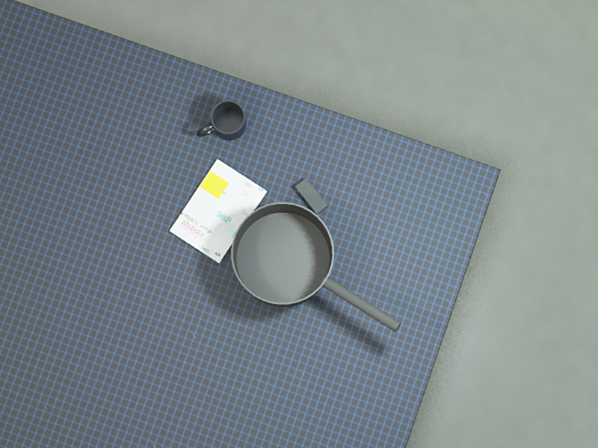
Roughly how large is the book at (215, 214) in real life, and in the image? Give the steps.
Physical size ≈ 17.4 cm
Endpoints: (194, 247), (241, 175)
Size in pixels = √((241 - 194)² + (247 - 175)²) = 86 px
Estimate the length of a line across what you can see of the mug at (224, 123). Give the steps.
Physical size ≈ 7.7 cm
Endpoints: (210, 114), (241, 135)
Size in pixels = √((241 - 210)² + (135 - 114)²) = 37 px
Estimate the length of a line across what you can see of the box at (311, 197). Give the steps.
Physical size ≈ 7.4 cm
Endpoints: (300, 182), (322, 211)
Size in pixels = √((322 - 300)² + (211 - 182)²) = 36 px
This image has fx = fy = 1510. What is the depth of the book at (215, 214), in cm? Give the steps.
Depth = focal length · physical size / size in pixels = 1510 · 17.4 / 86 = 305.5 cm
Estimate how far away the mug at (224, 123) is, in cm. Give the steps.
Depth = focal length · physical size / size in pixels = 1510 · 7.7 / 37 = 314.2 cm
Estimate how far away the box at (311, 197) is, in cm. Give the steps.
Depth = focal length · physical size / size in pixels = 1510 · 7.4 / 36 = 310.4 cm
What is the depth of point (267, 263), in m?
3.047
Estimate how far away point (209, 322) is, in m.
3.036
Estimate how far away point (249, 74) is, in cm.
384.5
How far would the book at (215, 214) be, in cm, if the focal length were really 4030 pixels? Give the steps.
Depth = focal length · physical size / size in pixels = 4030 · 17.4 / 86 = 815.4 cm
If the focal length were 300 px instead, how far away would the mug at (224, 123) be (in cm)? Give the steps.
Depth = focal length · physical size / size in pixels = 300 · 7.7 / 37 = 62.4 cm
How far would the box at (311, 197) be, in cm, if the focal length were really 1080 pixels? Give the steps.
Depth = focal length · physical size / size in pixels = 1080 · 7.4 / 36 = 222.0 cm
